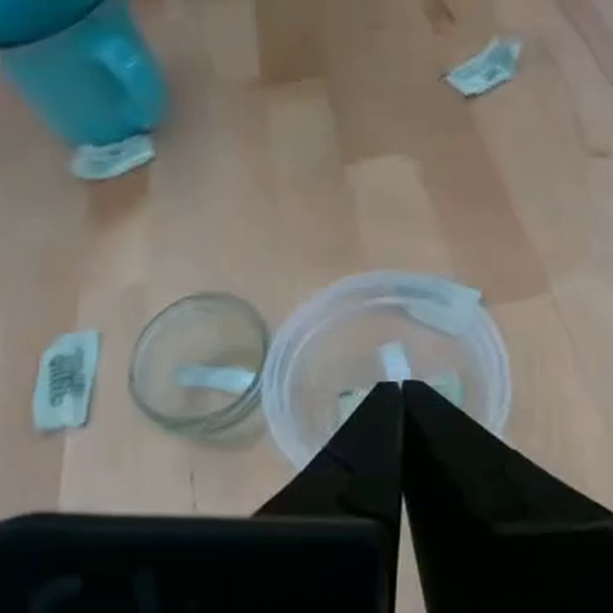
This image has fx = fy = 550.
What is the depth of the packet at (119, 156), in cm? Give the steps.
Actual size: about 6.4 cm
Edges: (69, 166), (153, 150)
Apparent size = sqrt((153 - 69)^2 + (166 - 150)^2) = 86 px
Distance = focal length * actual size / apparent size = 550 * 6.4 / 86 = 40.9 cm
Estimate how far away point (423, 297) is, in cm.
26.2
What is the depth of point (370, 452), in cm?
7.4
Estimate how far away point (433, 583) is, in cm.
8.1
